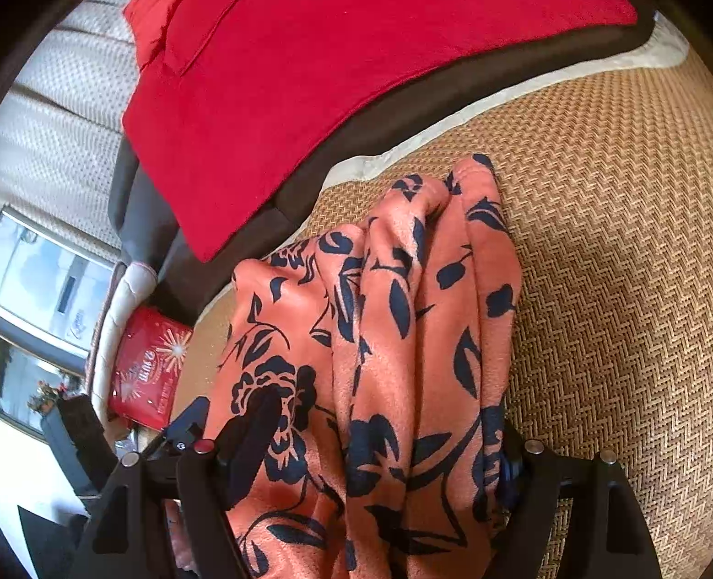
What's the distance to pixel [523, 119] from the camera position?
7.4 inches.
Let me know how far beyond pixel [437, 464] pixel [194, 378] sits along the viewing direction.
16.7 inches.
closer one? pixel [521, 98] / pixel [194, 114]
Pixel [521, 98].
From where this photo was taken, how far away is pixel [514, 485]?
2.2 inches.
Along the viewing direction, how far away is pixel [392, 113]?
12.0 inches.
